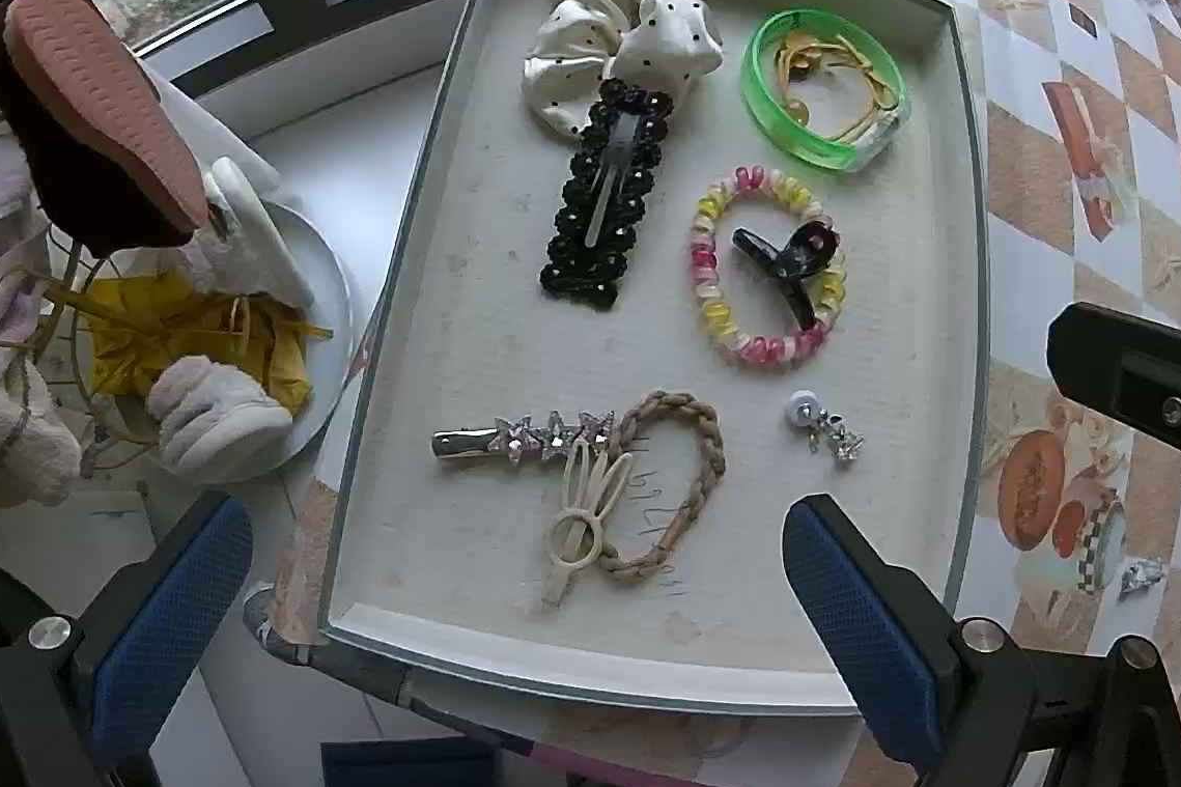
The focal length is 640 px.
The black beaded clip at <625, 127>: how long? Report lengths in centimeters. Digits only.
8.0
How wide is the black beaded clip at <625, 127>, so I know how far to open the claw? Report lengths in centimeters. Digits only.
2.8
